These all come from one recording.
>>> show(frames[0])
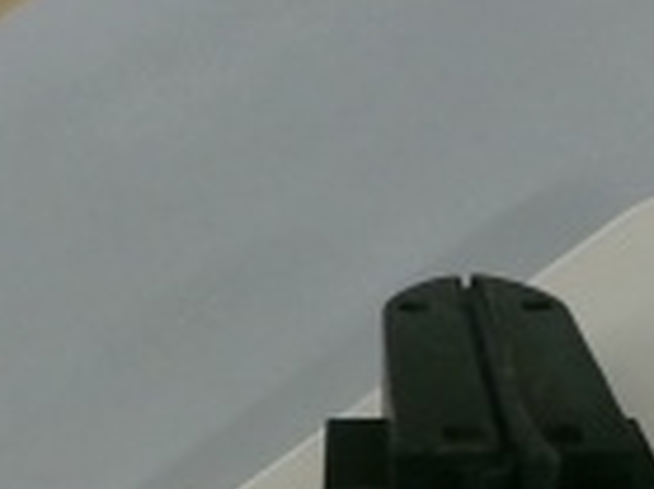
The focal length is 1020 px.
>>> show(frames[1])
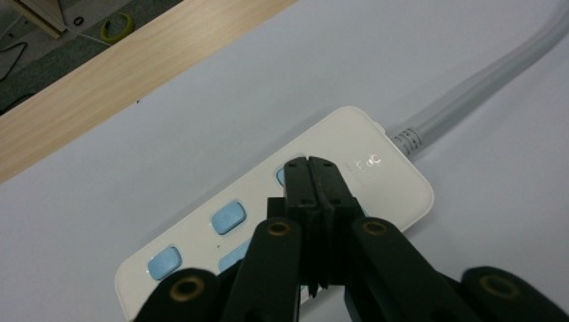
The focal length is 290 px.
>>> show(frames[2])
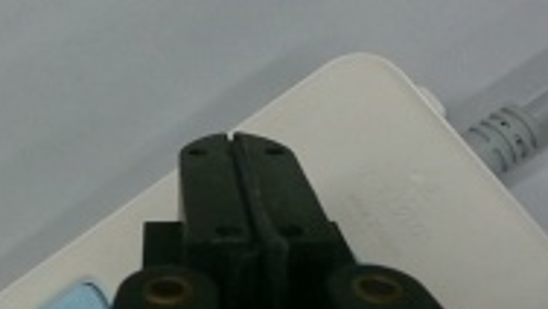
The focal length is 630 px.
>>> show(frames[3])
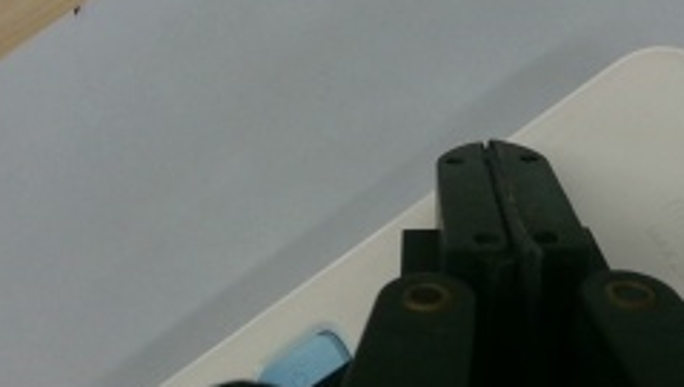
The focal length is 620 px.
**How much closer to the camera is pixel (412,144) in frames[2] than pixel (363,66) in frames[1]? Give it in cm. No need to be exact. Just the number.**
6

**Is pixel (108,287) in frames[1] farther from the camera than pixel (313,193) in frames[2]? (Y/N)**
Y.

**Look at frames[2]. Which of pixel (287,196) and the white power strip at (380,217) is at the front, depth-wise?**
pixel (287,196)

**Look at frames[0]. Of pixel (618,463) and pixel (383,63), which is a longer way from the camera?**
pixel (383,63)

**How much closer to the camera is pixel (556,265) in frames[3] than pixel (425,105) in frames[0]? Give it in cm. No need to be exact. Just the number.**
11

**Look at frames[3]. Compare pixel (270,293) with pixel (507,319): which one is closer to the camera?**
pixel (507,319)

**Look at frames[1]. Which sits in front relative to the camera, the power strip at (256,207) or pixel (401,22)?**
power strip at (256,207)

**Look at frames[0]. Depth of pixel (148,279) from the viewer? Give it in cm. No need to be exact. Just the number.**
19

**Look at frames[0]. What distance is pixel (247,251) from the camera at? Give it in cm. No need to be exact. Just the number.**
18

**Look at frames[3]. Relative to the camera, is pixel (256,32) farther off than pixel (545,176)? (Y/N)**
Y.

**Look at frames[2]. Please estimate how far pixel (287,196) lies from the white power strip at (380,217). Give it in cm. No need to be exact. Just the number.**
5

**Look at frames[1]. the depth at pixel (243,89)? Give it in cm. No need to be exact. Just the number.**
22

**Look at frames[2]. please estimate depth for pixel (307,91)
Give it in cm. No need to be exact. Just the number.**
15

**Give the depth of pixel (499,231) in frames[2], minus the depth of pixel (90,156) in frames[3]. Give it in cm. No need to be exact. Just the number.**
-5

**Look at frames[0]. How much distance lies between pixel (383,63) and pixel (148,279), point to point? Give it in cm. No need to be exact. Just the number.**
6

